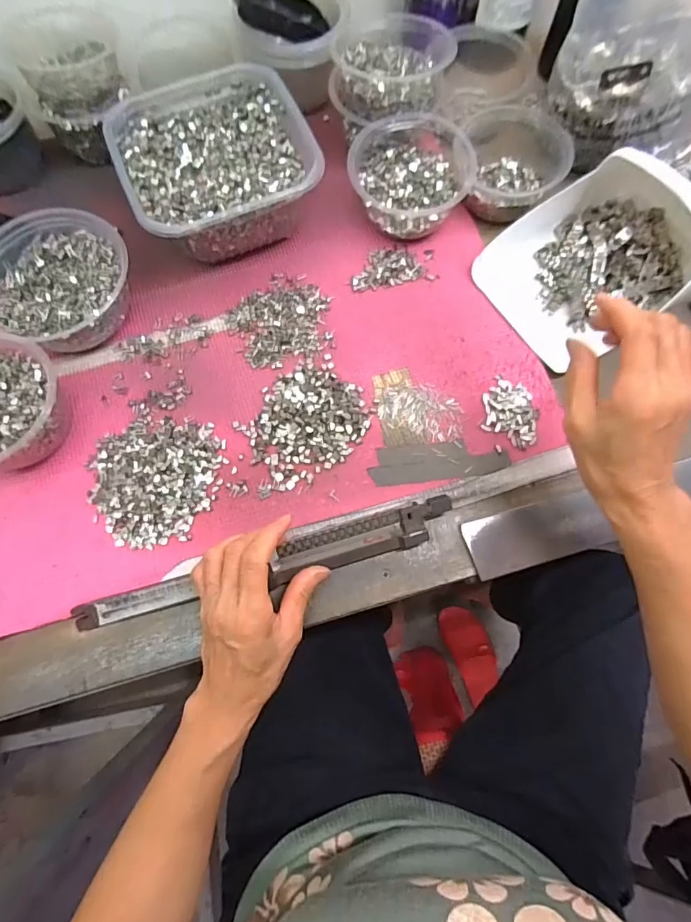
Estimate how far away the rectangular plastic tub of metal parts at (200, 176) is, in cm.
45.7
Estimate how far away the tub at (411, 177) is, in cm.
46.2
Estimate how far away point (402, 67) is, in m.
0.435
